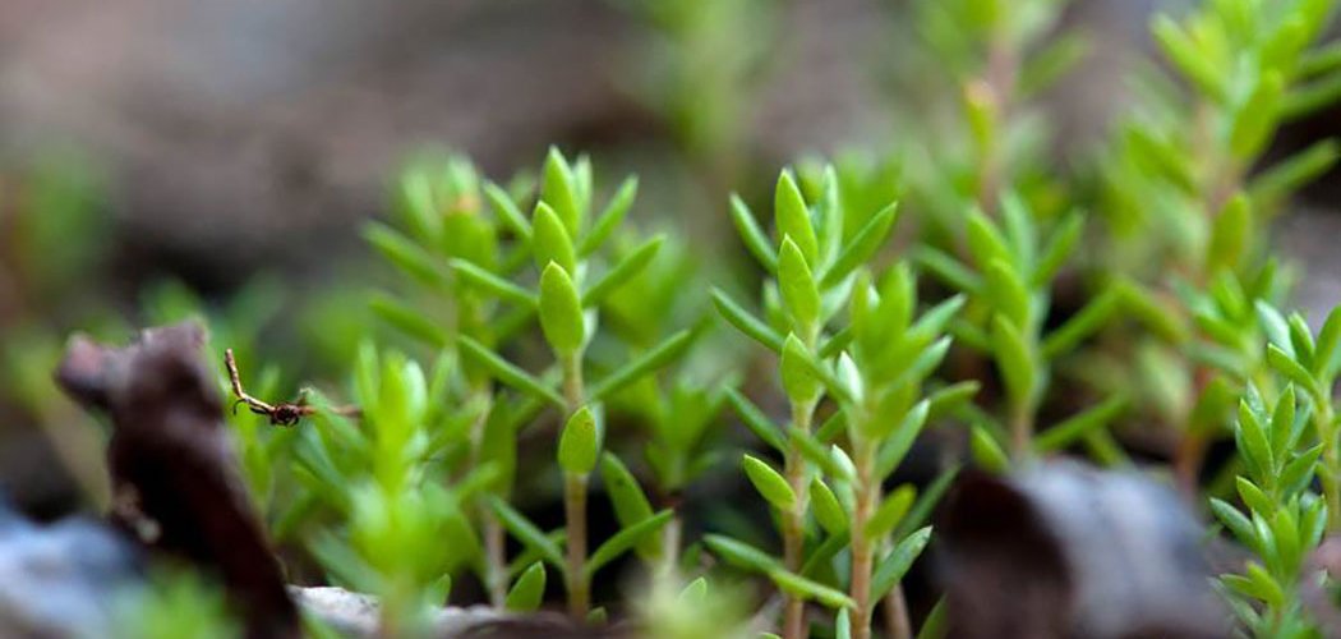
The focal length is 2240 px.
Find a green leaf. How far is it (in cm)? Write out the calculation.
Position in the image: (507, 371)
Opposite edges: (456, 340), (565, 404)
Apparent size = √((565 − 456)² + (404 − 340)²) = 126 px
Actual size ≈ 1.4 cm
Depth = focal length × actual size ÷ apparent size = 2240 × 1.4 ÷ 126 = 24.9 cm
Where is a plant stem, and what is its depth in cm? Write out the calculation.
Position in the image: (574, 500)
Opposite edges: (571, 354), (580, 617)
Apparent size = √((580 − 571)² + (617 − 354)²) = 263 px
Actual size ≈ 2.9 cm
Depth = focal length × actual size ÷ apparent size = 2240 × 2.9 ÷ 263 = 24.7 cm
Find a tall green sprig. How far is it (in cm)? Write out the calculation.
Position in the image: (568, 343)
Opposite edges: (557, 153), (581, 616)
Apparent size = √((581 − 557)² + (616 − 153)²) = 464 px
Actual size ≈ 5.2 cm
Depth = focal length × actual size ÷ apparent size = 2240 × 5.2 ÷ 464 = 25.1 cm
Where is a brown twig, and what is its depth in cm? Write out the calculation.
Position in the image: (280, 408)
Opposite edges: (229, 380), (356, 417)
Apparent size = √((356 − 229)² + (417 − 380)²) = 132 px
Actual size ≈ 1.5 cm
Depth = focal length × actual size ÷ apparent size = 2240 × 1.5 ÷ 132 = 25.5 cm
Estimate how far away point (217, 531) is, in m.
0.23
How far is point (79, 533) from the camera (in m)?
0.23
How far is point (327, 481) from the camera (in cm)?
24.9
